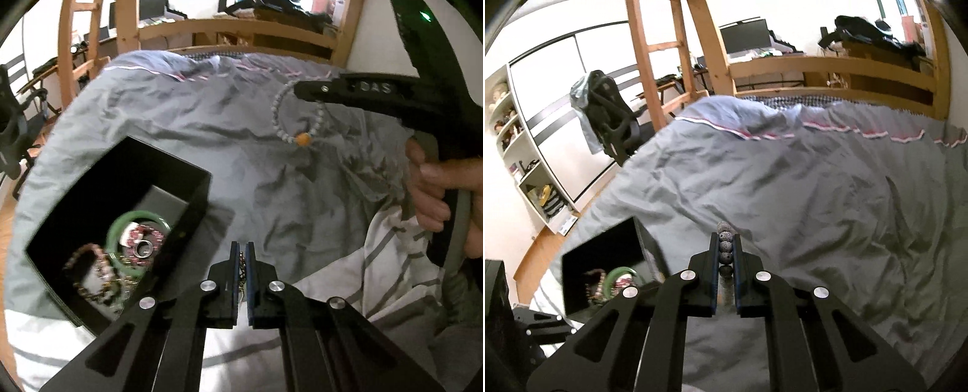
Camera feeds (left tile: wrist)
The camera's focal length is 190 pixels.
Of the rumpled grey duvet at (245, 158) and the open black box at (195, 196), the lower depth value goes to the open black box.
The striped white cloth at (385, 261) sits 0.180 m from the camera.
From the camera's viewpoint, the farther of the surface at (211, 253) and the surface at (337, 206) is the surface at (337, 206).
